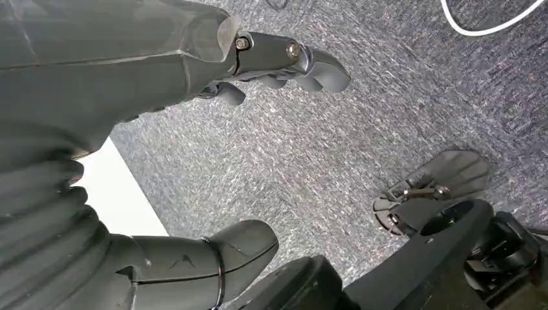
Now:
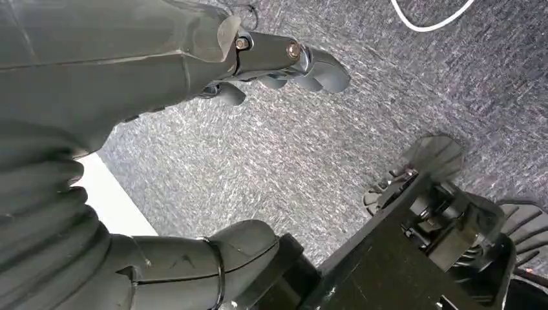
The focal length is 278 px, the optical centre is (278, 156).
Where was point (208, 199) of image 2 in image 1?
[208, 181]
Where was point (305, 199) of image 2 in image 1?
[310, 195]
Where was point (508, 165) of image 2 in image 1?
[536, 191]
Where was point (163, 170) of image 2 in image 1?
[165, 144]
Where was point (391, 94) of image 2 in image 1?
[420, 99]
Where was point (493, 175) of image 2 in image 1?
[518, 201]
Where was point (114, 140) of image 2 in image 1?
hidden
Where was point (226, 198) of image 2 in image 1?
[227, 182]
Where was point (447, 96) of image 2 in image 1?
[483, 110]
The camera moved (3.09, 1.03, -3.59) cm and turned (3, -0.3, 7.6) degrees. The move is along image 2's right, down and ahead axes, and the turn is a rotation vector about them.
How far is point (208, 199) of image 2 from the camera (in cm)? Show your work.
Match in image 1: (208, 181)
Lens distortion: small
With the camera's turn undone = (208, 181) rotated by (-3, 0.3, -7.6) degrees = (214, 205)
Shift in x = 214 - 208 = 6 px, too small to triangulate
Depth ≈ 100.8 cm
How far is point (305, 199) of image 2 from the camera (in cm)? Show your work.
Match in image 1: (310, 195)
Lens distortion: small
With the camera's turn undone = (310, 195) rotated by (-3, 0.3, -7.6) degrees = (318, 205)
Shift in x = 318 - 305 = 13 px
Pixels from centre = 318 - 278 = 40 px
Depth = (focal length * move right - pixels from centre * move ahead) / shift = (278 * 3.09 - 40 * (-3.59)) / 13 = (859.02 - (-143.6)) / 13 = 1002.62 / 13 = 77.1 cm
